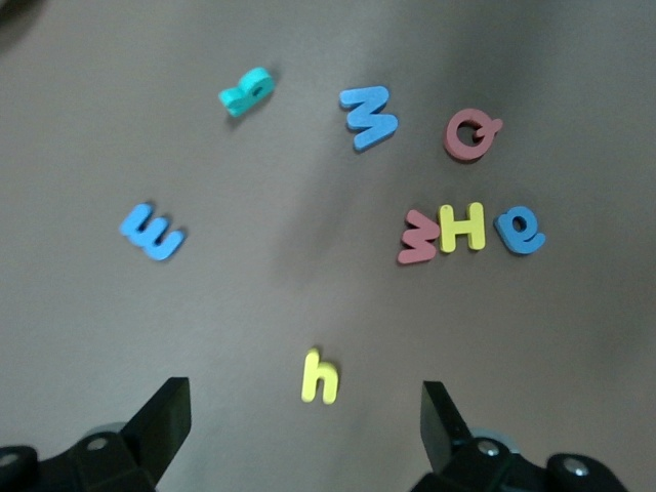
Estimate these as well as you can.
In the actual world, the red letter located at (419, 239) is how far from the rounded blue letter located at (520, 231)? Answer: approx. 2.9 inches
How wide does the rounded blue letter located at (520, 231) measure? Answer: approx. 1.1 inches
